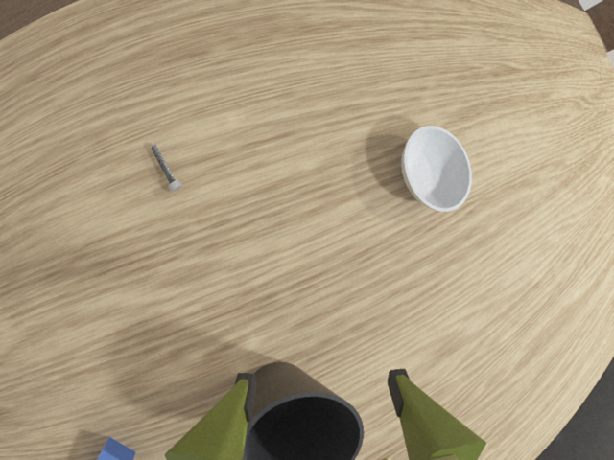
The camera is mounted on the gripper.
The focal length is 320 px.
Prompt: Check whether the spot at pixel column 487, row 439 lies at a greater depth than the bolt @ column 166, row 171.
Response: Yes

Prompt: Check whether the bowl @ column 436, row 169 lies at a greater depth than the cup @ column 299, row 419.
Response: Yes

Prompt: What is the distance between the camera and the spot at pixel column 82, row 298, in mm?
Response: 220 millimeters

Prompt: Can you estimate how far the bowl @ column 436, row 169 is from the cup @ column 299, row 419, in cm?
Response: 28.2 centimeters

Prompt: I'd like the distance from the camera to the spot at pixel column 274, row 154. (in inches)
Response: 10.8 inches

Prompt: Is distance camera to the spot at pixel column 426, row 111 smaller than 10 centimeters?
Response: No

